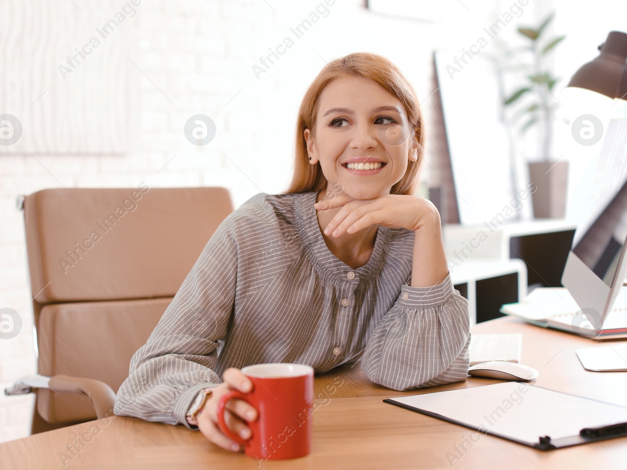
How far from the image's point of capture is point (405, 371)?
1021 mm

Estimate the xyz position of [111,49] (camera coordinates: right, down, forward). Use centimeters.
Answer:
(-76, -70, 235)

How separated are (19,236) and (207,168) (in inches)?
32.8

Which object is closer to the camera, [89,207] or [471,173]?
[89,207]

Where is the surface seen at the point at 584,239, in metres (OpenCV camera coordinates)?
(0.61, 0.01, 1.43)

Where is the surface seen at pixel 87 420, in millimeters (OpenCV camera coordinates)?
(-532, 437, 1480)

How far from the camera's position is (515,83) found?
4.18 m

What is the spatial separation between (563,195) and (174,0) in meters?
2.56

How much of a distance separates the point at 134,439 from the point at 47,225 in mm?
820

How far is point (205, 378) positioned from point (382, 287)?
467 millimetres

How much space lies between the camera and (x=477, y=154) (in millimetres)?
3720

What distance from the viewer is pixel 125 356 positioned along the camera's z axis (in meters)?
1.49

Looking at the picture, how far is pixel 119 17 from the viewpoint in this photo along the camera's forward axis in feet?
7.71

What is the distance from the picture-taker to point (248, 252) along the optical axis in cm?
112

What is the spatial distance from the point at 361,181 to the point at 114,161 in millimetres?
1532

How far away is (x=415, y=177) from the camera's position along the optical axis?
1.42 meters

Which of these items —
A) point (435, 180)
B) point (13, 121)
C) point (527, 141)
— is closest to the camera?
point (13, 121)

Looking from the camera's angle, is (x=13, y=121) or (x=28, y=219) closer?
(x=28, y=219)

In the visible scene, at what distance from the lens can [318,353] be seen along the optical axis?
3.80 feet

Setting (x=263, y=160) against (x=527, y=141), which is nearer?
(x=263, y=160)

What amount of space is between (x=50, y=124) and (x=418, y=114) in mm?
1474

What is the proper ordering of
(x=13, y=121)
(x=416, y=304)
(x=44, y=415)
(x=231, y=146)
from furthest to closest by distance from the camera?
1. (x=231, y=146)
2. (x=13, y=121)
3. (x=44, y=415)
4. (x=416, y=304)

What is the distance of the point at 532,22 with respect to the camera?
4370 millimetres
